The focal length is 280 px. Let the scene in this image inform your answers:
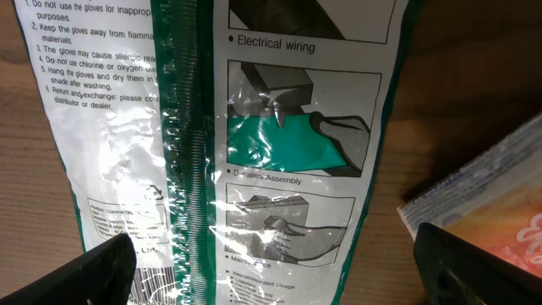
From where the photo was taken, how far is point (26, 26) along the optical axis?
9.3cm

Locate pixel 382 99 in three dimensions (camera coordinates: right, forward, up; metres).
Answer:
(0.038, 0.095, 0.018)

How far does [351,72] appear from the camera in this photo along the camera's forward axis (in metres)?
0.089

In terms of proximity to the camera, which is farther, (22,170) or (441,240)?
(22,170)

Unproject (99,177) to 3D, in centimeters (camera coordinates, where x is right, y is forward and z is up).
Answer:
(-7.0, 11.3, -1.0)

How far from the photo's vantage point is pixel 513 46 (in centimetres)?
9.5

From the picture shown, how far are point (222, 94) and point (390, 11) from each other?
5.8 cm

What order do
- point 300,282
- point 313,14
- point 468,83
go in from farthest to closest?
point 300,282
point 468,83
point 313,14

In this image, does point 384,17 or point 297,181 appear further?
point 297,181

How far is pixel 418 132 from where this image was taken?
0.111 metres

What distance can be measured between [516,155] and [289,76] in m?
0.083

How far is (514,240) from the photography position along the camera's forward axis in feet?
0.312

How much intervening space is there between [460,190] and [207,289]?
0.121 metres

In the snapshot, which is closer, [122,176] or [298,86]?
[298,86]

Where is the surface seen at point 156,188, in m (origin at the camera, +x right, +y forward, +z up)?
(-0.047, 0.113, -0.015)

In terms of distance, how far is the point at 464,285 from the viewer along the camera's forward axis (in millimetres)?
74

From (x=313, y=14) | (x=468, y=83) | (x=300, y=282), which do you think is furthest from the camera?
(x=300, y=282)

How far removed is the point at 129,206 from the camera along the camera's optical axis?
0.117m

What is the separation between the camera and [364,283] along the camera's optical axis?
150mm

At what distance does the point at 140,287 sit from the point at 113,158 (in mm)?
75

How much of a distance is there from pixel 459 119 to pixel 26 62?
0.175 metres

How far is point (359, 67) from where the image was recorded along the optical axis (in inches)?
3.48

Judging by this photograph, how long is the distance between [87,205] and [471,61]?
6.42 inches
